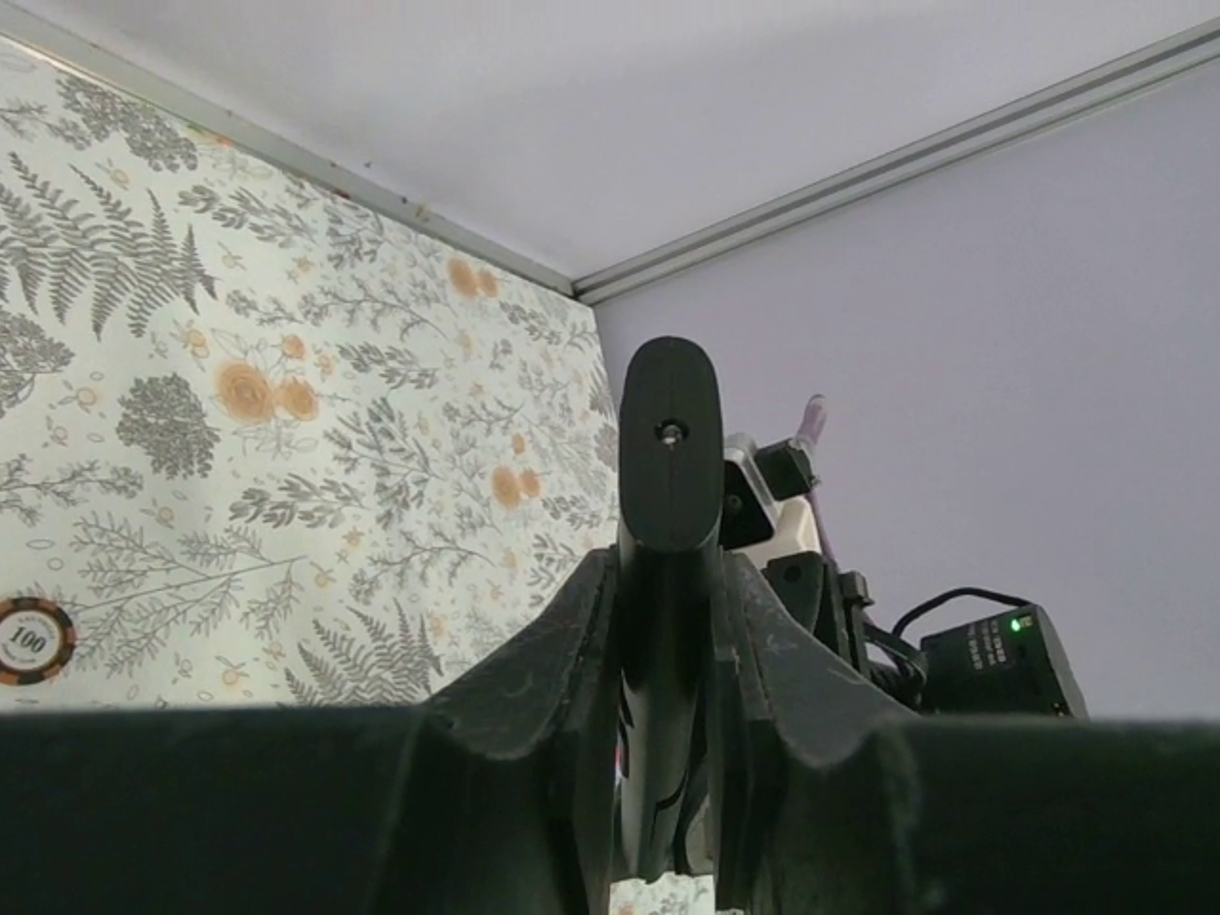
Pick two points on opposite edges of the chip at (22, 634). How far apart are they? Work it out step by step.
Physical size ~ 3.9 cm
Edges: (22, 597), (22, 685)
Size in the image = 685 - 597 = 88 px
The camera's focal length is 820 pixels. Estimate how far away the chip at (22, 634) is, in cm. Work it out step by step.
Distance from the camera = focal length * physical size / size in the image = 820 * 3.9 / 88 = 36.3 cm
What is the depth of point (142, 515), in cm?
43.4
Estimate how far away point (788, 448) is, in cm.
32.9
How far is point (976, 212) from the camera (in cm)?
84.8
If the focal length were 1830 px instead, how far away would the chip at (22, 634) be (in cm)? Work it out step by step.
Distance from the camera = focal length * physical size / size in the image = 1830 * 3.9 / 88 = 81.1 cm
